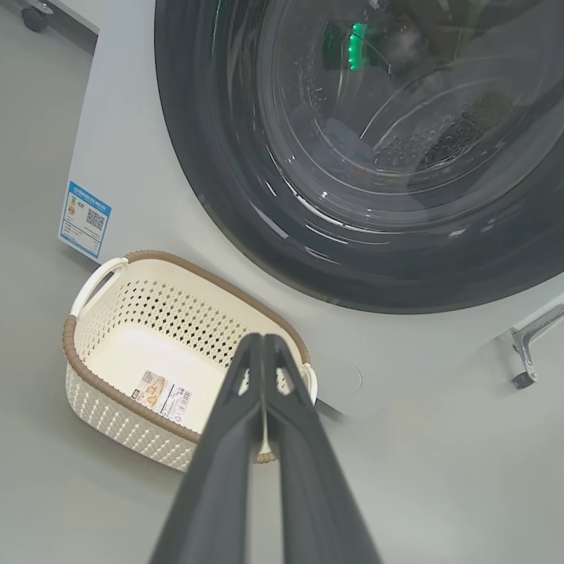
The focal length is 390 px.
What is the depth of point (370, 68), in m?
0.37
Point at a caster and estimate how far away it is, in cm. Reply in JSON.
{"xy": [40, 22], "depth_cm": 91.0}
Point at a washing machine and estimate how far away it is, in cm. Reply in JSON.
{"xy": [420, 163], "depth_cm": 40.4}
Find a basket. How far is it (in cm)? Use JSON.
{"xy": [155, 331], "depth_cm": 56.1}
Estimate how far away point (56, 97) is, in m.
0.82
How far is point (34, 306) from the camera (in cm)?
51.2
